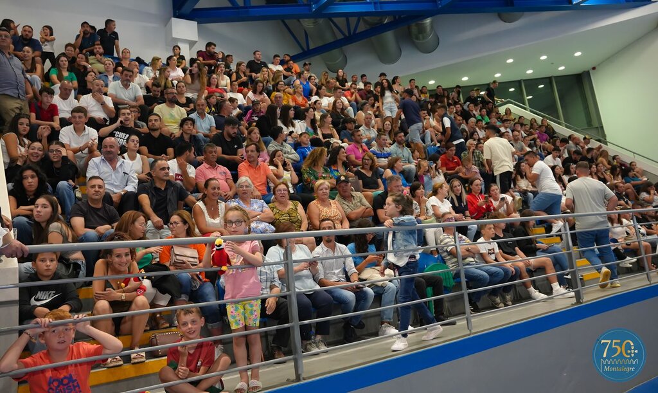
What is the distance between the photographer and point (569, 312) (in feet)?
15.7

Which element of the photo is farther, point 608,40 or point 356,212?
point 608,40

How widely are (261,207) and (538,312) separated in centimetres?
285

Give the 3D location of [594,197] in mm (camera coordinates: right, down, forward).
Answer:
(3226, 16, 6348)

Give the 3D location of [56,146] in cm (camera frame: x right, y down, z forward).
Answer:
(-277, -51, 532)

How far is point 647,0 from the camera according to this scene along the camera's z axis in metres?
13.9

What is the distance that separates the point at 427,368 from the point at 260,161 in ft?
12.6

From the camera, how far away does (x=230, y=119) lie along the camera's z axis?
24.1 feet

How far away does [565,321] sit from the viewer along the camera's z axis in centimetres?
471

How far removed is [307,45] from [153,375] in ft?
43.8

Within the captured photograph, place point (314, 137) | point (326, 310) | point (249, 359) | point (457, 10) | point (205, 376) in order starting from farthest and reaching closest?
point (457, 10), point (314, 137), point (326, 310), point (249, 359), point (205, 376)

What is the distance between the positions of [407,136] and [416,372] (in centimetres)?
723

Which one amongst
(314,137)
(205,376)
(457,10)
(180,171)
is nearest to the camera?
(205,376)

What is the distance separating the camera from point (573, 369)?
4.61 metres

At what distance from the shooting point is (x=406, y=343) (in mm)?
3840

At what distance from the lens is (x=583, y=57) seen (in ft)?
54.5

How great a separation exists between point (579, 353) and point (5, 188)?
16.1 ft

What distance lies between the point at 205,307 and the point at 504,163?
20.7 ft

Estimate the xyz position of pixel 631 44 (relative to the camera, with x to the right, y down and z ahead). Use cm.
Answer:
(911, -459, 1576)

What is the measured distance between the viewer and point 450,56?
15.7 m

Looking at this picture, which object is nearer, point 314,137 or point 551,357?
point 551,357

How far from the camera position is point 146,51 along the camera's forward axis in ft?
38.6

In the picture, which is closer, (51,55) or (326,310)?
(326,310)
